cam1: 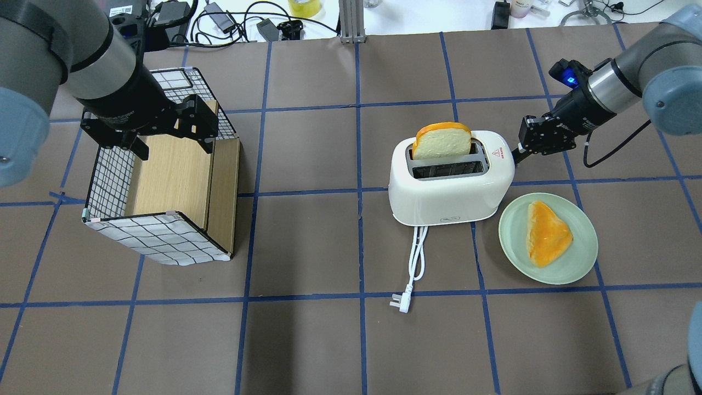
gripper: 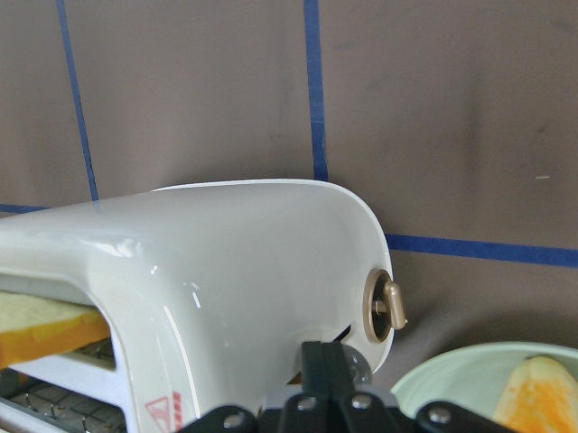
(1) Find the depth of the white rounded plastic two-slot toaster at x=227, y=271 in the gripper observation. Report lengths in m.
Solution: 0.150 meters
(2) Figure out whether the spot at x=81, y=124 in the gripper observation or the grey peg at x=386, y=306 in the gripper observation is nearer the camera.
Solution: the grey peg at x=386, y=306 in the gripper observation
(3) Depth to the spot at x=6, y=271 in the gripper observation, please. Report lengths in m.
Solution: 0.184 meters
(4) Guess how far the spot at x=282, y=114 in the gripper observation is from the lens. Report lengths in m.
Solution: 0.281 meters
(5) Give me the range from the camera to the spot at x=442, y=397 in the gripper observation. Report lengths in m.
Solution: 0.266 meters
